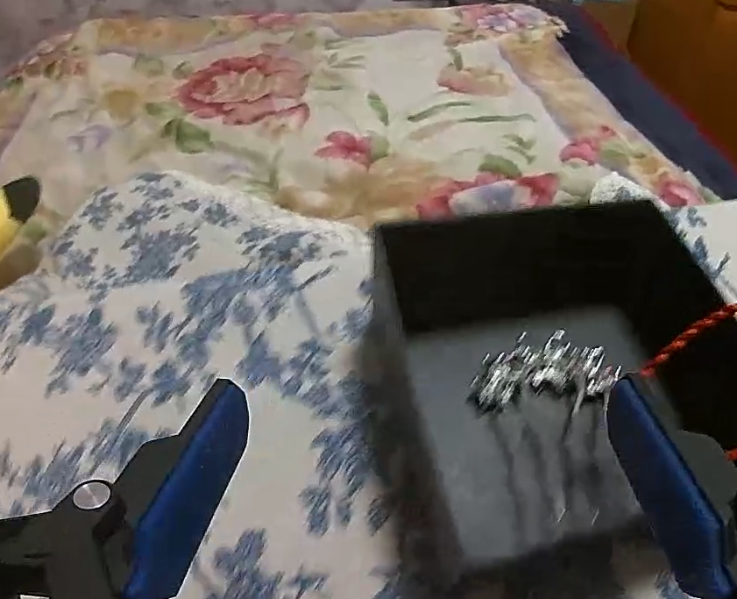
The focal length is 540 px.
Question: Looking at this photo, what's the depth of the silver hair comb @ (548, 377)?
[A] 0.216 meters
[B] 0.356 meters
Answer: [A] 0.216 meters

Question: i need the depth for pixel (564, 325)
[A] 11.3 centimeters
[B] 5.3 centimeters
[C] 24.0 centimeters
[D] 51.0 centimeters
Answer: [C] 24.0 centimeters

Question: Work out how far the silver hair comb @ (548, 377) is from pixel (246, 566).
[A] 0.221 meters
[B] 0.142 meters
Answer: [B] 0.142 meters

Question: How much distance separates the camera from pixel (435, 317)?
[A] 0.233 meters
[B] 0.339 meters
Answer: [A] 0.233 meters

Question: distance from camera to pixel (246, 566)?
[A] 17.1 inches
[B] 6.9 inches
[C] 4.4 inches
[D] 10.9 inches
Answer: [B] 6.9 inches

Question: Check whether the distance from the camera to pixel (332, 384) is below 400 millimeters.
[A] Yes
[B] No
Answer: [A] Yes

